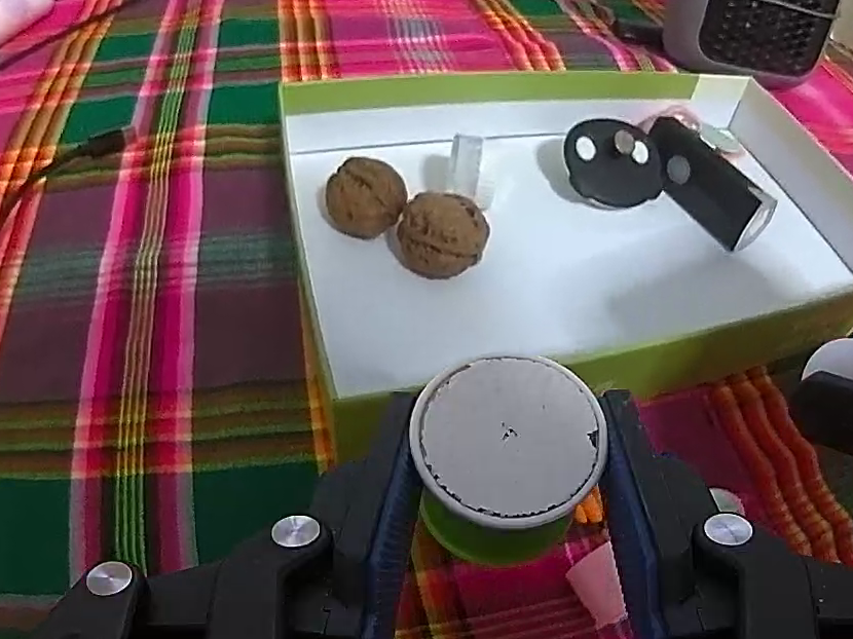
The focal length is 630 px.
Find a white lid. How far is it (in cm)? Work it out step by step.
Position in the image: (506, 433)
Opposite edges: (410, 442), (605, 442)
Apparent span = 605 - 410 = 195 px
Physical span ≈ 3.3 cm
Distance from the camera = focal length × physical span / apparent span = 630 × 3.3 / 195 = 10.7 cm
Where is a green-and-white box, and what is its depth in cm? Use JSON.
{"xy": [637, 298], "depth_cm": 23.3}
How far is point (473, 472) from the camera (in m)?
0.099
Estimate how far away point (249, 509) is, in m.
0.151
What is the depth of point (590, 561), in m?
0.143
